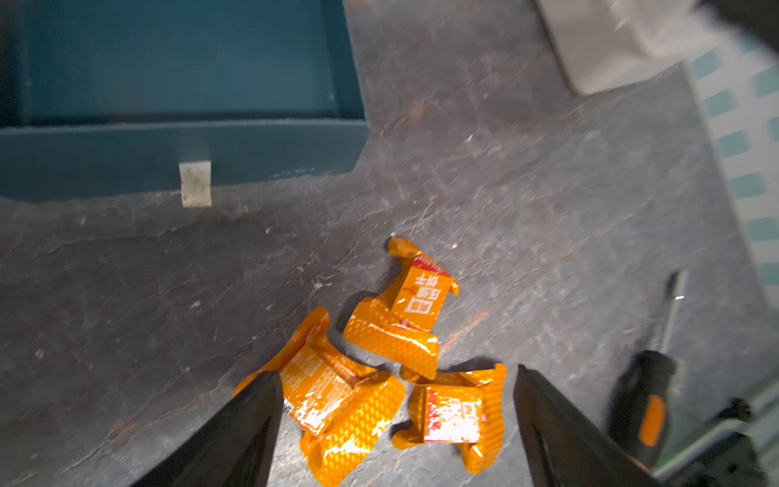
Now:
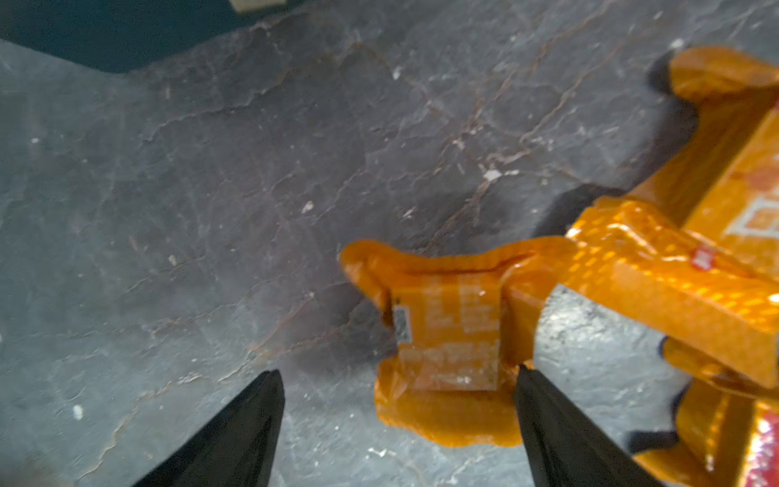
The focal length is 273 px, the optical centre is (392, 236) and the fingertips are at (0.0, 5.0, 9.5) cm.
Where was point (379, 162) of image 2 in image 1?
[252, 277]
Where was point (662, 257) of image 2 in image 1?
[390, 324]
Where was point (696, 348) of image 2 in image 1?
[410, 368]
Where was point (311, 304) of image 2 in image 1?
[186, 376]
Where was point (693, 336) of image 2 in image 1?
[408, 362]
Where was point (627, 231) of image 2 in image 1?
[375, 312]
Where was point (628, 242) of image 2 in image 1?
[376, 317]
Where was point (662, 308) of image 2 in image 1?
[394, 349]
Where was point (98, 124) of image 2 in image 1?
out of view
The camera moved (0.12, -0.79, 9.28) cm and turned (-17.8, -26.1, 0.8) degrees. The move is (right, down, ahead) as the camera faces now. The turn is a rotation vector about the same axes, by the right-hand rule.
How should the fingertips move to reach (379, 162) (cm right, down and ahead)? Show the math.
Match in image 1: (252, 277)
Lens distortion: small, but non-square pixels can throw off triangulation
Estimated depth ≈ 10.3 cm
Right of the camera ≈ -0.5 cm
Down from the camera ≈ -2.6 cm
From the fingertips = (right, down, depth) - fingertips = (-0.5, -2.6, 10.3) - (0.0, 5.0, 9.5) = (-0.5, -7.6, 0.8) cm
Is that point where the fingertips would close? no
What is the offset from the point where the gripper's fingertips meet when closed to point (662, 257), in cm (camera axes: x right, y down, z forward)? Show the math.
Match in image 1: (390, 324)
Lens distortion: small
Without the rotation = (390, 324) rotated by (17.8, 26.1, -0.8) degrees = (522, 238)
Parallax in x = 522 - 662 = -140 px
Pixels from centre = 522 - 392 = 130 px
Depth = (focal length × move right - pixels from centre × move ahead) / parallax = (273 × 0.12 - 130 × 9.28) / (-140) = (32.76 - 1206.4) / (-140) = -1173.64 / (-140) = 8.4 cm
Right of the camera = (x - centre x) × depth / focal length = (662 - 392) × 8.4 / 273 = 8.3 cm
Down from the camera = (y - centre y) × depth / focal length = (257 - 236) × 8.4 / 273 = 0.6 cm
From the fingertips = (right, down, depth) - fingertips = (8.3, 0.6, 8.4) - (0.0, 5.0, 9.5) = (8.3, -4.4, -1.1) cm
Is that point where the fingertips would close? no
